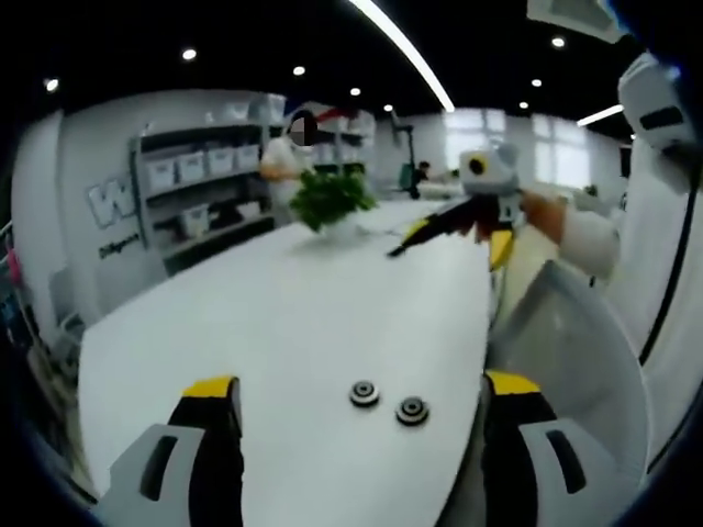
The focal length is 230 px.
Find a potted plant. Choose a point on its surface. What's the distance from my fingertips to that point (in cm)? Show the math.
Where the fingertips would meet: pixel (363, 379), depth: about 11.6 cm
Potted plant: pixel (325, 200), depth: about 86.0 cm
Ahead = object depth - fingertip depth = 86.0 - 11.6 = 74.4 cm
Right of the fingertips: about -12.1 cm
Down from the fingertips: about -32.4 cm
Total distance = sqrt(ahead^2 + right^2 + down^2) = sqrt(74.4^2 + (-12.1)^2 + (-32.4)^2) = 82.0 cm
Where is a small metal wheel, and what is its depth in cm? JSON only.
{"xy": [365, 395], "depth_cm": 28.9}
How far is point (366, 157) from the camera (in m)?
4.173
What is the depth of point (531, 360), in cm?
25.3
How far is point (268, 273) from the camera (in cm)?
75.8
